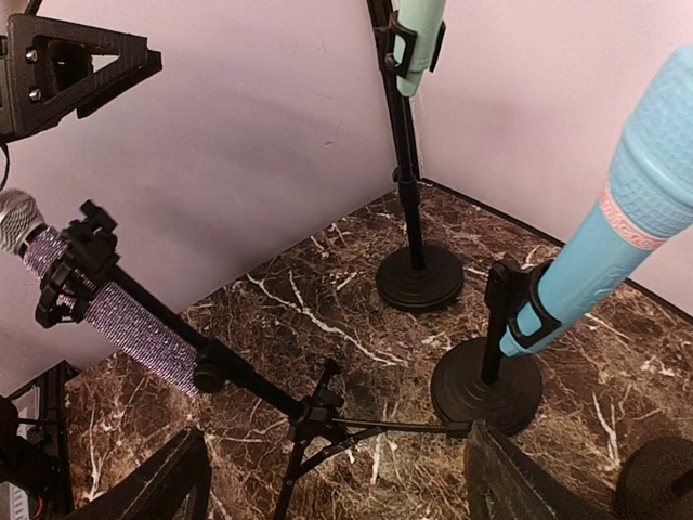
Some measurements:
Query: Which word, right or left, makes 'the clipped mint-green microphone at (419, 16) is not to the ___ of the gripper' false from the camera's view?
Result: Right
Query: Would shifting the gripper slightly leftward, as seen by the camera, bring it nearer to the clipped mint-green microphone?
Result: No
